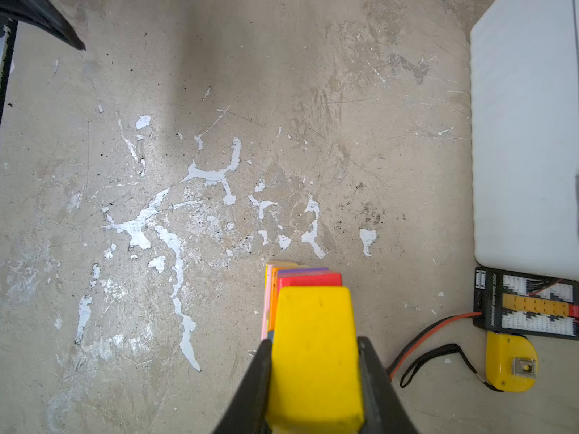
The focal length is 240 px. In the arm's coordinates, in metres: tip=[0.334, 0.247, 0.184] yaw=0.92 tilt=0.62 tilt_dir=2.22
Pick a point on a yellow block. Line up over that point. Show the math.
Yellow block: pixel (314, 400)
Where the gripper would land: (307, 354)
Offset right in the picture ≈ -0.002 m
Offset up in the picture ≈ -0.005 m
Picture right, in the arm's axes = (cos(yaw), sin(yaw)) = (cos(0.92), sin(0.92)) = (0.606, 0.796)
Picture up, in the arm's axes = (-sin(yaw), cos(yaw)) = (-0.796, 0.606)
Move = offset right × picture right + offset up × picture up = -0.002 × (0.606, 0.796) + (-0.005) × (-0.796, 0.606) = (0.003, -0.005) m
Goal = tip + move = (0.334, 0.247) + (0.003, -0.005) = (0.337, 0.242) m
Distance to move = √(0.003² + (-0.005)²) = 0.006 m
Lined up before moving (within 0.02 m)? 0.006 < 0.02, so yes
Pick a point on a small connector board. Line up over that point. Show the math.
Small connector board: pixel (524, 309)
Where the gripper would land: (307, 354)
Offset right in the picture ≈ 0.287 m
Offset up in the picture ≈ -0.030 m (measured in the arm's xy plane; from this camera angle, the point appears above the landing spot)
Picture right, in the arm's axes = (cos(yaw), sin(yaw)) = (cos(0.92), sin(0.92)) = (0.606, 0.796)
Picture up, in the arm's axes = (-sin(yaw), cos(yaw)) = (-0.796, 0.606)
Move = offset right × picture right + offset up × picture up = 0.287 × (0.606, 0.796) + (-0.030) × (-0.796, 0.606) = (0.198, 0.210) m
Goal = tip + move = (0.334, 0.247) + (0.198, 0.210) = (0.532, 0.457) m
Distance to move = √(0.198² + 0.210²) = 0.289 m
Lined up before moving (within 0.02 m)? 0.289 ≥ 0.02, so no
